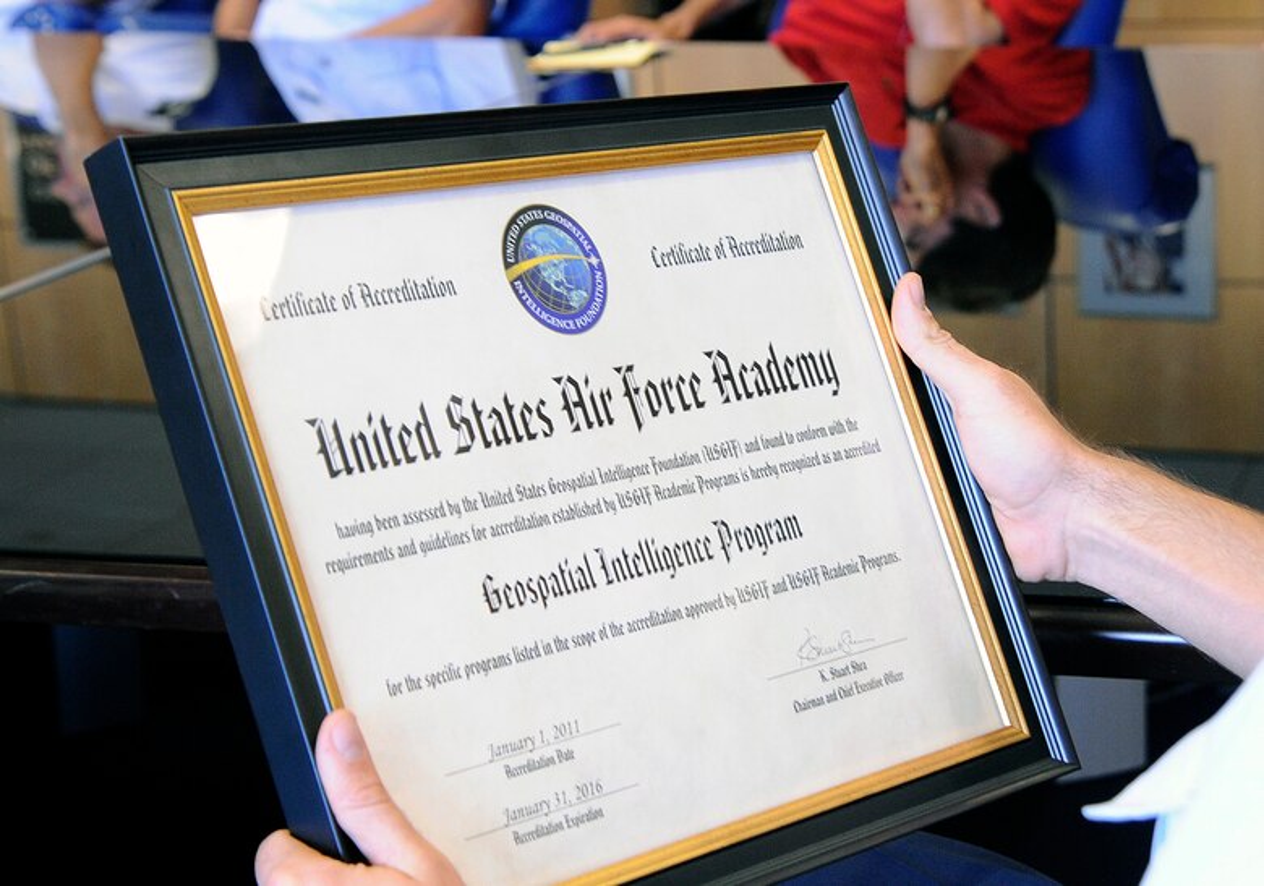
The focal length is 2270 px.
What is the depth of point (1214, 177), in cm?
298.4
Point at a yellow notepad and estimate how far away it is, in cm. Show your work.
Location: (592, 55)
Edge pixels: (527, 62), (658, 51)
Size in the image = √((658 − 527)² + (62 − 51)²) = 131 px
Real size ≈ 21.0 cm
Distance = focal length × real size / size in the image = 2270 × 21.0 / 131 = 363.9 cm
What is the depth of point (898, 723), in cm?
190.1
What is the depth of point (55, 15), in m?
4.072
